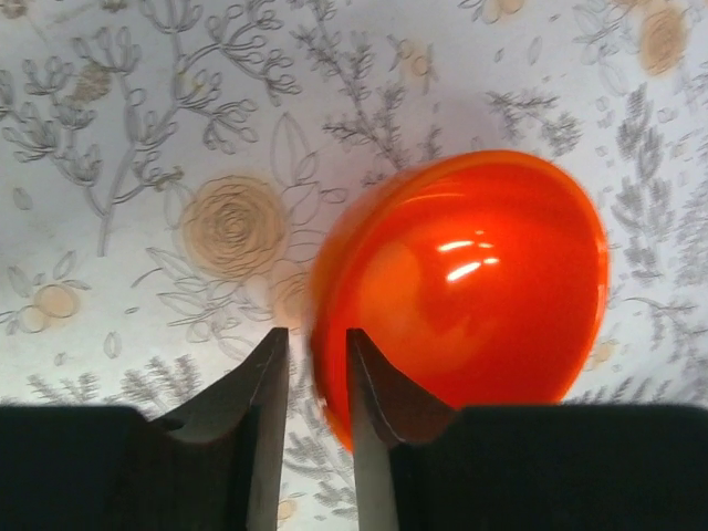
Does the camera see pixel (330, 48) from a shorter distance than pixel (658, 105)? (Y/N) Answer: Y
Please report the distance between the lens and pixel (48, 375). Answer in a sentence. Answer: The distance between the lens and pixel (48, 375) is 16.1 centimetres.
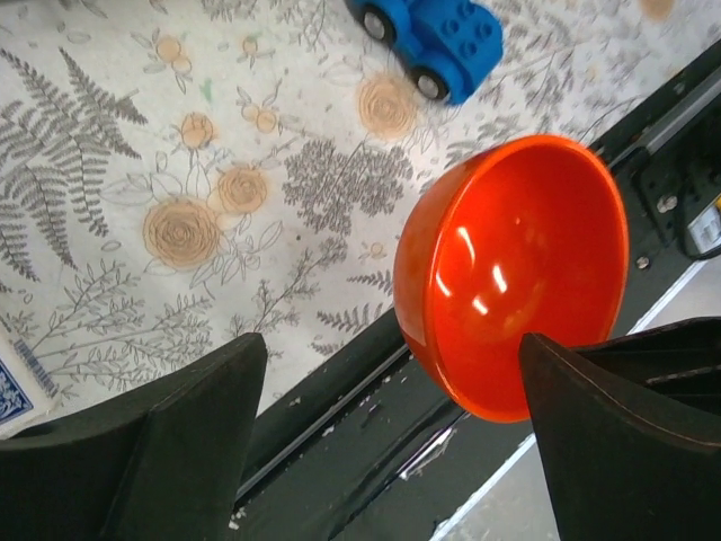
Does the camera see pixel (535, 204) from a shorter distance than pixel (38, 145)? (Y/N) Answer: Y
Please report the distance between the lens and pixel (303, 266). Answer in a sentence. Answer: The distance between the lens and pixel (303, 266) is 30.3 centimetres.
